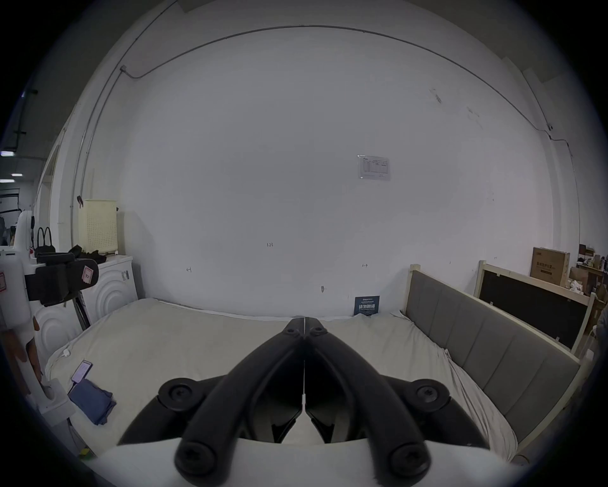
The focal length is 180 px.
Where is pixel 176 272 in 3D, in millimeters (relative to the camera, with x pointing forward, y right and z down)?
(1154, -987, 224)

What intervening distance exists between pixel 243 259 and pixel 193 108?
132.4 cm

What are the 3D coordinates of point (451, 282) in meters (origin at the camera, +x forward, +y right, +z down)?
(1.089, 1.168, 0.309)

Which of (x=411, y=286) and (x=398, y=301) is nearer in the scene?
(x=411, y=286)

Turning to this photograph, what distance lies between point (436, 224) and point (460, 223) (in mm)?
274

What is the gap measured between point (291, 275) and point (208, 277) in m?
0.597

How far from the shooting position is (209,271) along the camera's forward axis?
1.139m

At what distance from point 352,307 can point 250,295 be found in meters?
0.685

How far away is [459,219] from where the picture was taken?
1039 mm

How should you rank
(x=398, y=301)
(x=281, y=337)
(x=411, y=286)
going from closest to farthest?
(x=281, y=337) → (x=411, y=286) → (x=398, y=301)

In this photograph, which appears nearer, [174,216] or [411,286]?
[411,286]

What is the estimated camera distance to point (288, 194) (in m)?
1.074

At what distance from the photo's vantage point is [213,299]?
3.792 feet

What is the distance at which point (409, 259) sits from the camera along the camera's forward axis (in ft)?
3.557

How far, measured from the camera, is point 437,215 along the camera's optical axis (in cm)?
104.7

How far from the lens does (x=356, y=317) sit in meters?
1.041

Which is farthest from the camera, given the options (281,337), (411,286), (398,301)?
(398,301)

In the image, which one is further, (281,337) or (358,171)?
(358,171)

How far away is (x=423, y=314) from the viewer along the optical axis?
2.625 feet

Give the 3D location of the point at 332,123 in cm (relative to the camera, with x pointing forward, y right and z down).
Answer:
(101.1, 19.1, -79.2)

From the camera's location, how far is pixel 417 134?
0.990m

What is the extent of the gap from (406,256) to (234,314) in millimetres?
1212

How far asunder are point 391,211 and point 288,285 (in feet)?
2.691
